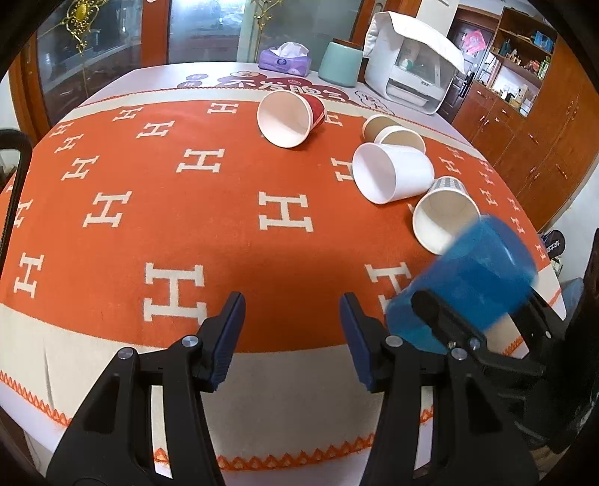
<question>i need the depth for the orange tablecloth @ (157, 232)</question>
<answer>The orange tablecloth @ (157, 232) sits about 16.5 centimetres away.</answer>
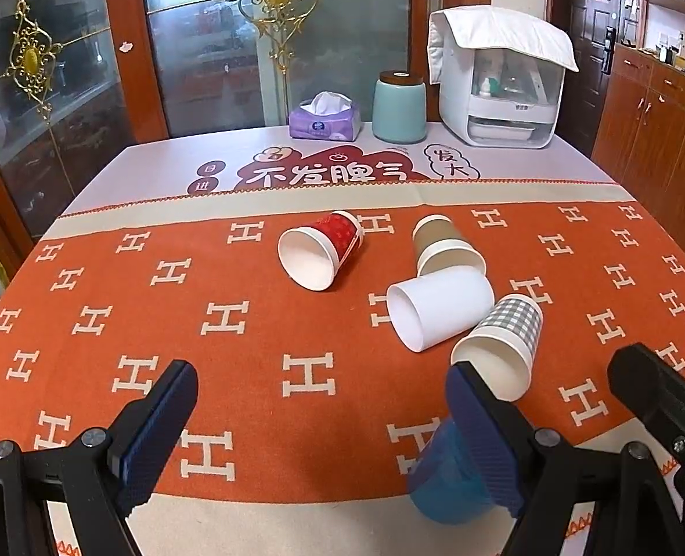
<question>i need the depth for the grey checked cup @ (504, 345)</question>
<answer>The grey checked cup @ (504, 345) sits about 26.3 centimetres away.</answer>
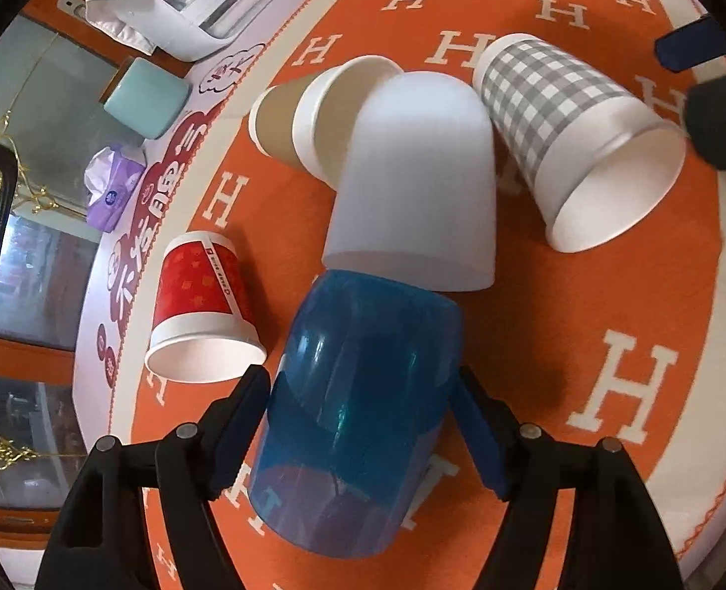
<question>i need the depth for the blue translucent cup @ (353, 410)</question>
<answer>The blue translucent cup @ (353, 410) sits about 9.1 centimetres away.</answer>
